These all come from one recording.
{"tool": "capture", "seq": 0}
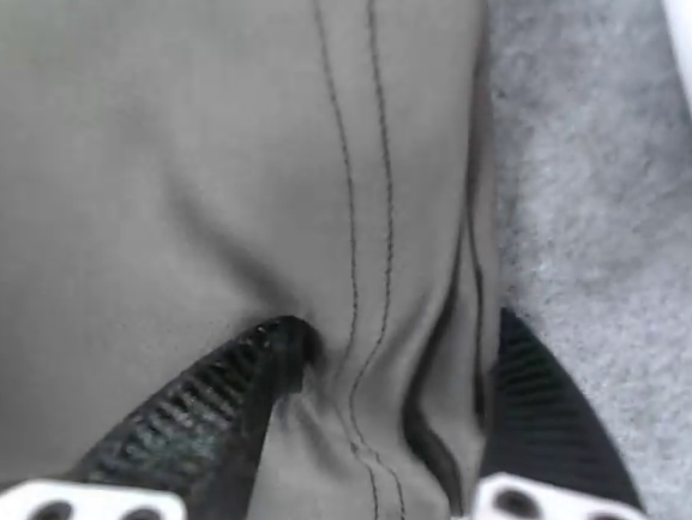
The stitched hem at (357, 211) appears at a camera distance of 11.0 cm.
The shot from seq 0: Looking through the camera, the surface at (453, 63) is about 9.5 cm away.
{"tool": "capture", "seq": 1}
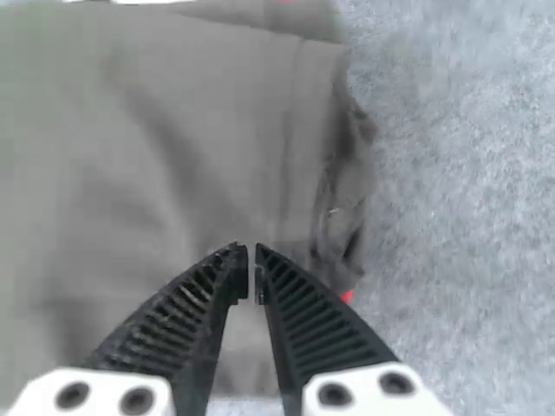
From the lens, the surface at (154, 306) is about 9.9 cm away.
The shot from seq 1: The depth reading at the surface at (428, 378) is 20.7 cm.
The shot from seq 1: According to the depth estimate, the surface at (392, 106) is 17.8 cm from the camera.
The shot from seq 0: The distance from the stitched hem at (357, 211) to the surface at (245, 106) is 3.0 cm.
